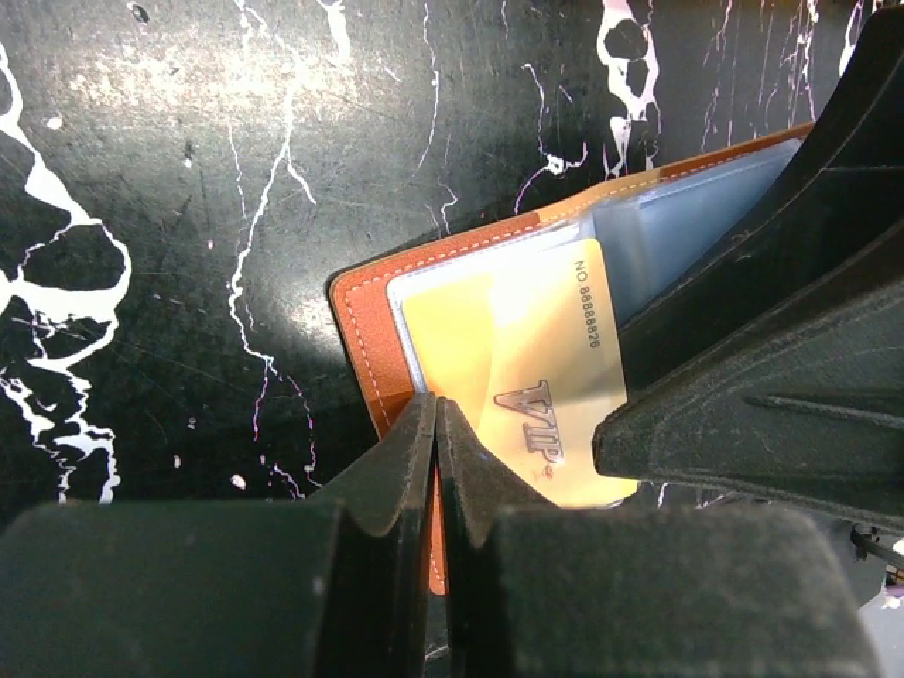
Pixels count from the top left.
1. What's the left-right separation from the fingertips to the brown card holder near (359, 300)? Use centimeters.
Close to 1.8 cm to the left.
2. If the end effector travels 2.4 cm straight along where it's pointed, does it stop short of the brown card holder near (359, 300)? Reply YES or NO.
NO
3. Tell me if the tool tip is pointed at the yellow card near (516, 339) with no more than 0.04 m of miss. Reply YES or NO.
YES
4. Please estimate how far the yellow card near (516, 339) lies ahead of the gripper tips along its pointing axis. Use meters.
Looks like 0.013 m.
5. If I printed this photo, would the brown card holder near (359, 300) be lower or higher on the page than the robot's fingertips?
In the photo, the brown card holder near (359, 300) appears higher than the robot's fingertips.
